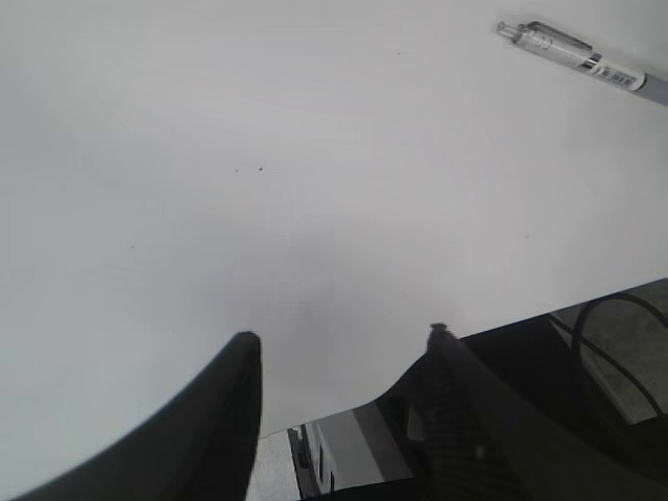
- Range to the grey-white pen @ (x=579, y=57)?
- 30 cm.
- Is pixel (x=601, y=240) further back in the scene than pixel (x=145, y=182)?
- Yes.
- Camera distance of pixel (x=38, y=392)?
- 28 cm.
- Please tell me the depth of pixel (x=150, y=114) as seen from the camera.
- 27 cm.
